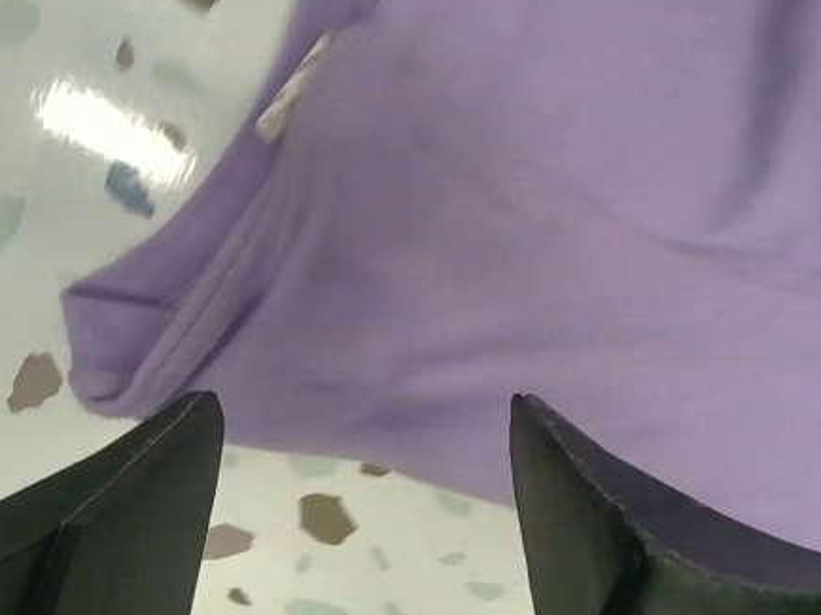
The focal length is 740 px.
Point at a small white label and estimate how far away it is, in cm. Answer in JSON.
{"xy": [271, 123], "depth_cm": 18.4}
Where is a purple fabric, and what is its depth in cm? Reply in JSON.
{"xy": [638, 148], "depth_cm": 19.7}
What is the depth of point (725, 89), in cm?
19.4
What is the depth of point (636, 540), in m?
0.077
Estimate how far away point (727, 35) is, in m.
0.189
